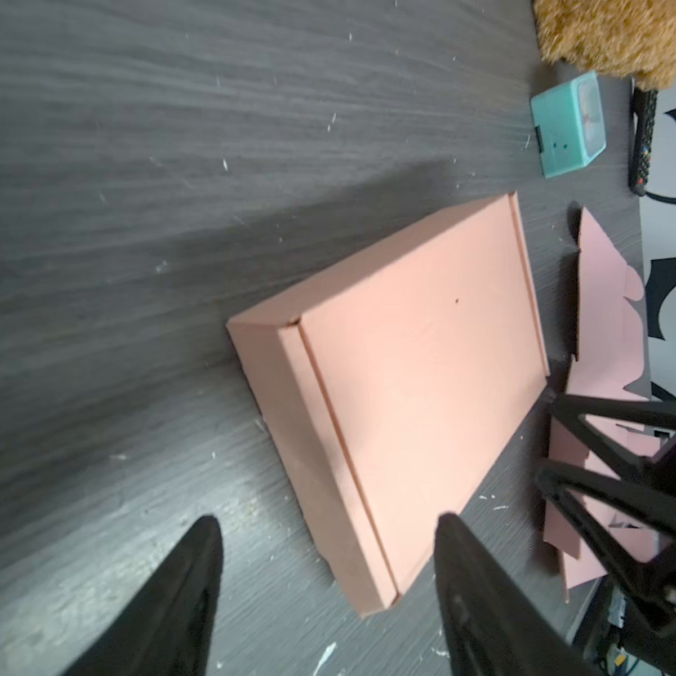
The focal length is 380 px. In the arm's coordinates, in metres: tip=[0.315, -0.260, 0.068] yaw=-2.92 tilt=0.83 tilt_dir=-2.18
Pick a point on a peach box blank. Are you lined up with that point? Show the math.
Peach box blank: at (395, 360)
Where the gripper would land if lowered straight down: (225, 480)
Error right in the picture ≈ 0.042 m
Error up in the picture ≈ 0.041 m
Picture right, in the arm's axes = (cos(yaw), sin(yaw)) = (cos(-2.92), sin(-2.92)) = (-0.976, -0.220)
Picture up, in the arm's axes = (-sin(yaw), cos(yaw)) = (0.220, -0.976)
Move = error right × picture right + error up × picture up = 0.042 × (-0.976, -0.220) + 0.041 × (0.220, -0.976) = (-0.032, -0.049) m
New position = tip + move = (0.315, -0.260) + (-0.032, -0.049) = (0.283, -0.309) m
Distance to move = √((-0.032)² + (-0.049)²) = 0.059 m
Lined up (within 0.02 m)? 0.059 ≥ 0.02, so no
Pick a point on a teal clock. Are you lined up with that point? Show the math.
Teal clock: at (568, 114)
Where the gripper would land if lowered straight down: (225, 480)
Error right in the picture ≈ 0.253 m
Error up in the picture ≈ 0.205 m
Picture right, in the arm's axes = (cos(yaw), sin(yaw)) = (cos(-2.92), sin(-2.92)) = (-0.976, -0.220)
Picture up, in the arm's axes = (-sin(yaw), cos(yaw)) = (0.220, -0.976)
Move = error right × picture right + error up × picture up = 0.253 × (-0.976, -0.220) + 0.205 × (0.220, -0.976) = (-0.202, -0.256) m
New position = tip + move = (0.315, -0.260) + (-0.202, -0.256) = (0.113, -0.516) m
Distance to move = √((-0.202)² + (-0.256)²) = 0.326 m
Lined up (within 0.02 m)? 0.326 ≥ 0.02, so no
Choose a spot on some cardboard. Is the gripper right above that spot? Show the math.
Cardboard: at (609, 360)
Where the gripper would land if lowered straight down: (225, 480)
Error right in the picture ≈ 0.415 m
Error up in the picture ≈ 0.030 m
Picture right, in the arm's axes = (cos(yaw), sin(yaw)) = (cos(-2.92), sin(-2.92)) = (-0.976, -0.220)
Picture up, in the arm's axes = (-sin(yaw), cos(yaw)) = (0.220, -0.976)
Move = error right × picture right + error up × picture up = 0.415 × (-0.976, -0.220) + 0.030 × (0.220, -0.976) = (-0.398, -0.121) m
New position = tip + move = (0.315, -0.260) + (-0.398, -0.121) = (-0.083, -0.381) m
Distance to move = √((-0.398)² + (-0.121)²) = 0.416 m
Lined up (within 0.02 m)? 0.416 ≥ 0.02, so no
